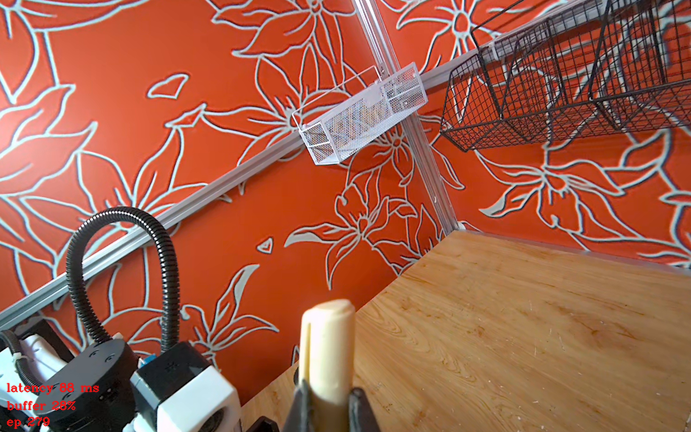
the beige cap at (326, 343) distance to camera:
8 cm
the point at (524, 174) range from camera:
67 cm
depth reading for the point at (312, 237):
77 cm
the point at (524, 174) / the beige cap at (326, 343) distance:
70 cm
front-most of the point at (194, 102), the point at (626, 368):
the point at (626, 368)
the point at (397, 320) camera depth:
68 cm
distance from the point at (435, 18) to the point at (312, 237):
52 cm
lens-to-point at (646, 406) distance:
37 cm
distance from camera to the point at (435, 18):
65 cm
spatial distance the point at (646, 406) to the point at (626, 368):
5 cm
